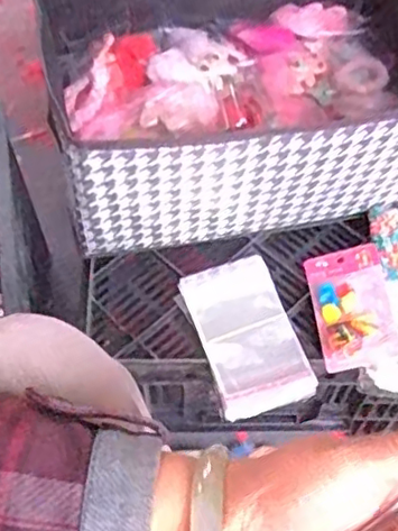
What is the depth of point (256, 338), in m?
0.697
